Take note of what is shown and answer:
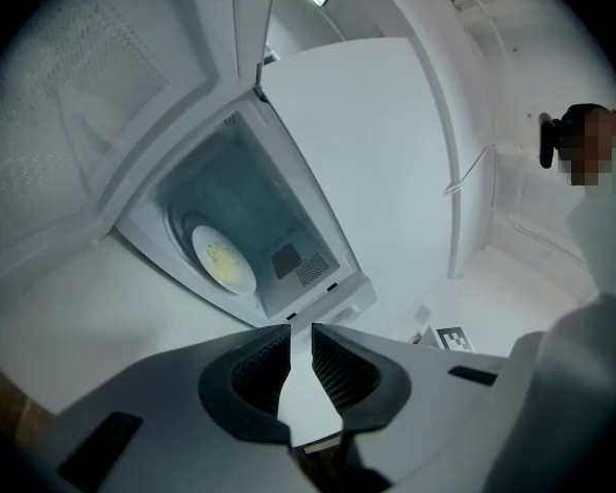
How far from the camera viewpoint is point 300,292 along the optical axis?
307mm

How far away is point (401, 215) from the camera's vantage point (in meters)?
0.861

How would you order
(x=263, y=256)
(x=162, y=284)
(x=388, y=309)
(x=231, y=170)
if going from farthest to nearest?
(x=388, y=309) → (x=263, y=256) → (x=231, y=170) → (x=162, y=284)

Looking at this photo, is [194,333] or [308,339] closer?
[194,333]

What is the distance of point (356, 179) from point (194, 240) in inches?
26.76

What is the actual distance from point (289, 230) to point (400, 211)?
71.8 cm

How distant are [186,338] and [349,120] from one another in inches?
32.93

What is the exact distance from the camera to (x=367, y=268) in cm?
94.5

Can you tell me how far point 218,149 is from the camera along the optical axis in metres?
0.316

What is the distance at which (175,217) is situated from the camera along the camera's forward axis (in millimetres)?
220

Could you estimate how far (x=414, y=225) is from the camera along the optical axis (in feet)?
3.095

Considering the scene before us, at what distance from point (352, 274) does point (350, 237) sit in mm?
505

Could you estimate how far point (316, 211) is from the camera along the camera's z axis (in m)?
0.224

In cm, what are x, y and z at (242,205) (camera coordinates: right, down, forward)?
(-18.9, -11.8, 42.6)

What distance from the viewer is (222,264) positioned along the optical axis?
255 mm

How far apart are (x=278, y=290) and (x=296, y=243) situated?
0.483 feet

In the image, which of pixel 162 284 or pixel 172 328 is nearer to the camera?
pixel 172 328

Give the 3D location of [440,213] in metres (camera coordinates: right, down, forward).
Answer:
(1.030, -0.259, 1.009)

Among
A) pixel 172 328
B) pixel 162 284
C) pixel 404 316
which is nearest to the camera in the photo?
pixel 172 328

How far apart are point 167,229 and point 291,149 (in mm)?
213

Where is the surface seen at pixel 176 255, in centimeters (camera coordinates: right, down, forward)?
(-19.0, 1.4, 18.9)

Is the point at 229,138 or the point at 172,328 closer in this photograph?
the point at 172,328

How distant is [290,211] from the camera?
1.559ft
